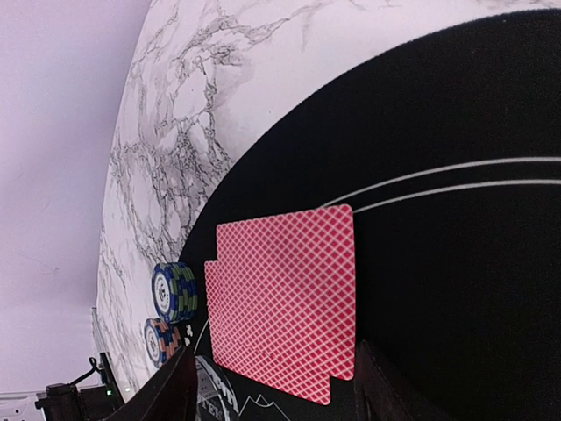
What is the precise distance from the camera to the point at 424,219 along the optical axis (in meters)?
0.084

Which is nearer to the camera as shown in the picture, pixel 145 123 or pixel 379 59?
pixel 379 59

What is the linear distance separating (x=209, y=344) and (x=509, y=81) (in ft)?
0.638

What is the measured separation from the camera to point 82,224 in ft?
1.604

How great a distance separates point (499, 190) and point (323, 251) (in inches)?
2.54

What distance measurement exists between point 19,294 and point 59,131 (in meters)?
0.347

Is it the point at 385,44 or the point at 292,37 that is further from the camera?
the point at 292,37

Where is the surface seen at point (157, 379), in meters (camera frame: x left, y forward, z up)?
(0.032, 0.070, -0.047)

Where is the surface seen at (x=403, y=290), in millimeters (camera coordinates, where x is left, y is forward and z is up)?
(-41, 87, -26)

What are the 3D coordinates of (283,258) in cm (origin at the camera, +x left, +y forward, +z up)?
(-0.4, 12.5, -2.1)

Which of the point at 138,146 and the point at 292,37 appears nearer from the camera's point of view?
the point at 292,37

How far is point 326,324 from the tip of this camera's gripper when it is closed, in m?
0.024

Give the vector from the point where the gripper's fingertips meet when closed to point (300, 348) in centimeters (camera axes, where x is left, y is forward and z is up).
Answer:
(-1.0, 2.2, -0.6)

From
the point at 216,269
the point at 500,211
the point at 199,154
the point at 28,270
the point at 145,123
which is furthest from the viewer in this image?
the point at 28,270

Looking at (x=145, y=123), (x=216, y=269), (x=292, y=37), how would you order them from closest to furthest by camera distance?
(x=292, y=37) → (x=216, y=269) → (x=145, y=123)

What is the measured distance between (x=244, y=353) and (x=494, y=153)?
0.459 ft

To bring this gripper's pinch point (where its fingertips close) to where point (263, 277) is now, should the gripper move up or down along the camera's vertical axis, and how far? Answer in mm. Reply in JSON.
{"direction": "up", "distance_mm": 20}

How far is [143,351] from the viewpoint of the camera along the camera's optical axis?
28.1 centimetres

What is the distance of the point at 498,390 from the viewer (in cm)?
5.9

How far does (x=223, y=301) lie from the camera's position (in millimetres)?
158

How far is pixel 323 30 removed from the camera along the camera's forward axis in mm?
119

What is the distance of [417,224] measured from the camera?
0.085 m

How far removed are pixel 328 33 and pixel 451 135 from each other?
74mm

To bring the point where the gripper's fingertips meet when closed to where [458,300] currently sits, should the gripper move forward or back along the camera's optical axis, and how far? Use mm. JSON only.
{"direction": "back", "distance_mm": 20}

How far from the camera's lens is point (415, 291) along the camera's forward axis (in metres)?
0.084

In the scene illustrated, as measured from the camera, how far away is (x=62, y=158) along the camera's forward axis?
41.9 cm

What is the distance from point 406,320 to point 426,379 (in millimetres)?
21
